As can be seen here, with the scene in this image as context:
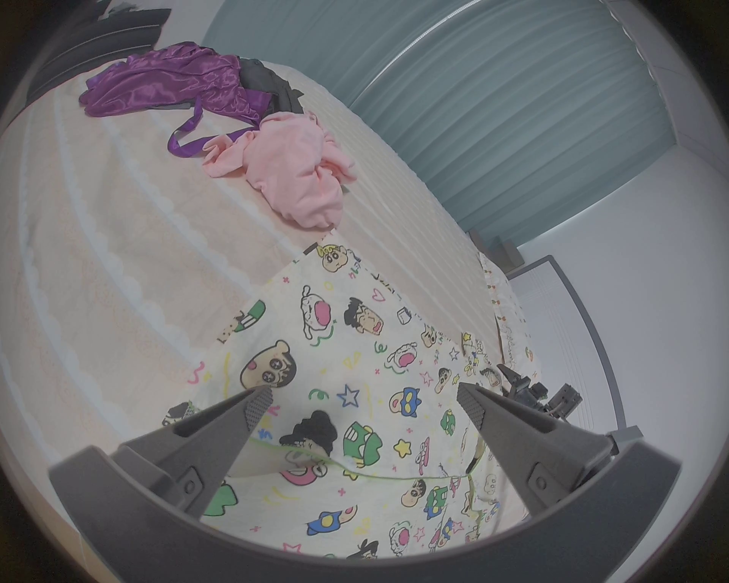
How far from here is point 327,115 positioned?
0.541 meters

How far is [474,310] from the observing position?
59.5cm

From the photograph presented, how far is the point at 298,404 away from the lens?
5.99 inches

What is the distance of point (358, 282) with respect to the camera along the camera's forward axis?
0.267 m

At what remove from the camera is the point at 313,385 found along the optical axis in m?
0.169

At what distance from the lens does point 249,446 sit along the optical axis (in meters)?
0.109

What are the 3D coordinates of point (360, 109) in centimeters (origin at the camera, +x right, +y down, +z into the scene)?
(-1.5, -119.4, 100.3)

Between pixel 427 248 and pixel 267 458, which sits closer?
pixel 267 458

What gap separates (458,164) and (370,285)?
1.365m

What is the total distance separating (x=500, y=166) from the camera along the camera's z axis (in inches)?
40.90

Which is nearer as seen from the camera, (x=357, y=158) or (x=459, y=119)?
(x=357, y=158)

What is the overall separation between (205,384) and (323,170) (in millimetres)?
263

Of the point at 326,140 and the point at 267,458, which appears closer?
the point at 267,458

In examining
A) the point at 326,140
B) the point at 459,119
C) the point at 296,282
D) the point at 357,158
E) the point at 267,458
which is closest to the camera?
the point at 267,458

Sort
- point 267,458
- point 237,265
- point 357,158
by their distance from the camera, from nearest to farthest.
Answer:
point 267,458, point 237,265, point 357,158

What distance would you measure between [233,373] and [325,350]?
8.9 cm

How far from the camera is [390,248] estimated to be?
1.239 ft

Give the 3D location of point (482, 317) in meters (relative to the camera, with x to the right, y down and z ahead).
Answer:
(0.417, 0.091, 0.624)

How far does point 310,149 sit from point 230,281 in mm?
184

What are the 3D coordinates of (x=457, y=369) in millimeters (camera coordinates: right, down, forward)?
(188, 156, 352)

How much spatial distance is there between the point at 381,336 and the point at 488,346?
511 mm

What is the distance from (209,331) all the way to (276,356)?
2.35 inches

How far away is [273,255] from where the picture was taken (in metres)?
0.203
